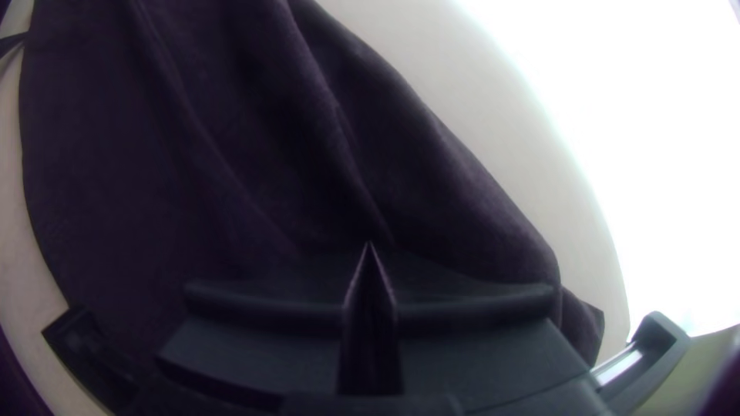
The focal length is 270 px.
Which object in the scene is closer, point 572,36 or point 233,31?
point 233,31

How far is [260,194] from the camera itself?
0.363 ft

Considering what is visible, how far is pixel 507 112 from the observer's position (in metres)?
0.179

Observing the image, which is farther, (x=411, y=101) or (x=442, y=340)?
(x=411, y=101)

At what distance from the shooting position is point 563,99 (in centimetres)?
23.8

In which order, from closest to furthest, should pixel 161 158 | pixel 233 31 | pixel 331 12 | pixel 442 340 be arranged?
1. pixel 442 340
2. pixel 161 158
3. pixel 233 31
4. pixel 331 12

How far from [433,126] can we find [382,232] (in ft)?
0.186

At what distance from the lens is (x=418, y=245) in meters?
0.112

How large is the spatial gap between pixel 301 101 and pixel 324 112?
0.012 metres

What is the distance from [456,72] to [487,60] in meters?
0.049

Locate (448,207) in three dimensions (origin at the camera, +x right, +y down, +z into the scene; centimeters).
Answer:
(3.5, 1.4, 11.7)

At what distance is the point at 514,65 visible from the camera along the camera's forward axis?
20.8 centimetres

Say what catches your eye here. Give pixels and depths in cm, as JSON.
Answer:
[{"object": "t-shirt", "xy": [231, 115], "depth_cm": 11.4}]

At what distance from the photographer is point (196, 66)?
112 millimetres

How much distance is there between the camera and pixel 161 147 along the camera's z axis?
97 mm

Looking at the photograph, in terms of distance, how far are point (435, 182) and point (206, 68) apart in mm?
133

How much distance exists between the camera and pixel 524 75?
21.1cm

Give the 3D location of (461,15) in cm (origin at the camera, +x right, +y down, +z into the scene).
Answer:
(8.3, -14.7, 19.9)
